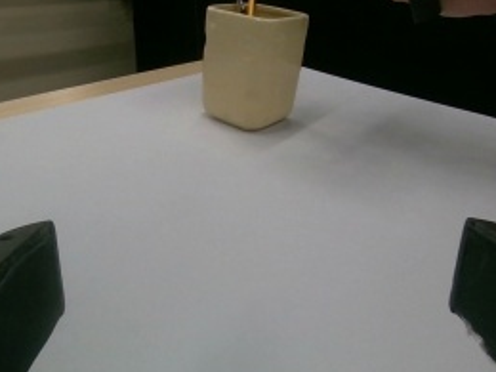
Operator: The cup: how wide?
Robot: approx. 9.7 centimeters
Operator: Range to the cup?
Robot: approx. 37.6 centimeters
